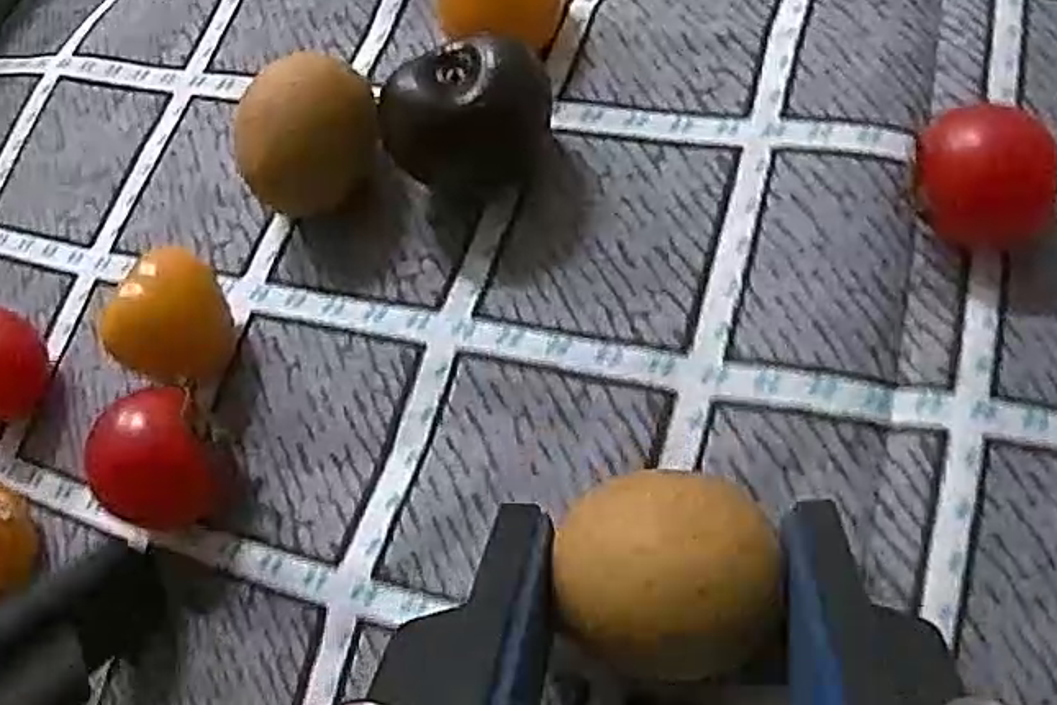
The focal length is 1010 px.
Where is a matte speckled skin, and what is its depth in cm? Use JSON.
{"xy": [671, 595], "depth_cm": 10.2}
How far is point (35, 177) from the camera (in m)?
0.181
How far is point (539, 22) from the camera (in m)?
0.170
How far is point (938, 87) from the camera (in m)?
0.162
